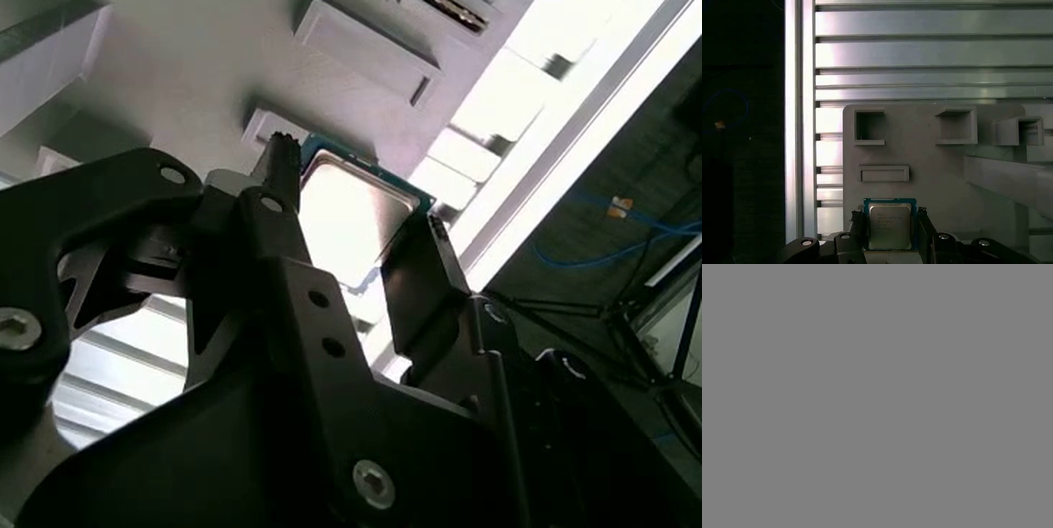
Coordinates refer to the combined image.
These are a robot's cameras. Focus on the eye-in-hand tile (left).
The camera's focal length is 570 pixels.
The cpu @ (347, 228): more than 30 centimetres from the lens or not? no
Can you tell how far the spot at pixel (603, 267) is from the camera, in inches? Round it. 53 inches
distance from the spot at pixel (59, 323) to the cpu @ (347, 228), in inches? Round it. 4 inches
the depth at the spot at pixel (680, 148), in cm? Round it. 119 centimetres
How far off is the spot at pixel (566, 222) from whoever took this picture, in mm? 1290 millimetres
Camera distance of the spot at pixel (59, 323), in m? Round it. 0.07 metres
